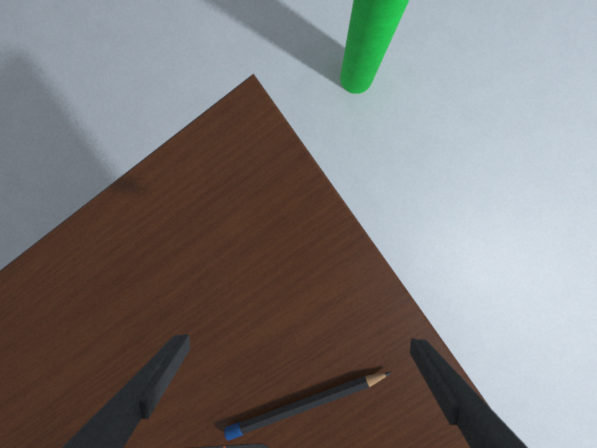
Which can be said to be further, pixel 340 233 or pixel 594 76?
pixel 594 76

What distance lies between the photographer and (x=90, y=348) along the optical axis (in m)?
0.237

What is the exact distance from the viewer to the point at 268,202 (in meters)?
0.221

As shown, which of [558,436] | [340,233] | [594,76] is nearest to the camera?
[340,233]

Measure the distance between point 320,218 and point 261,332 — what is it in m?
0.093

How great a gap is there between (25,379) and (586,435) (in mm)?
1296

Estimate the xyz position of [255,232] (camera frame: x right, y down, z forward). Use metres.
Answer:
(-0.031, 0.006, 0.223)

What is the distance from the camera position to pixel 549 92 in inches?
32.67

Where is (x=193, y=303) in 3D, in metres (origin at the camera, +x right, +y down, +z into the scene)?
(-0.077, 0.058, 0.229)

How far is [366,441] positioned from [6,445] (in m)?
0.279

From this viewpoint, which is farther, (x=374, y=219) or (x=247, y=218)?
(x=374, y=219)

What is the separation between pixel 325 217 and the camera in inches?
8.63

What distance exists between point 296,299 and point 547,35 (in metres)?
1.039

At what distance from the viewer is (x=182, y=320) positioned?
0.757ft

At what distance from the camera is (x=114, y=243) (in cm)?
23.0

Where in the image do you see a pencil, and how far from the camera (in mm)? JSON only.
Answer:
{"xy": [302, 405], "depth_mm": 221}

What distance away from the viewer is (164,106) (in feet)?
2.938

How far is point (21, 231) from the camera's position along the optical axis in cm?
94.8
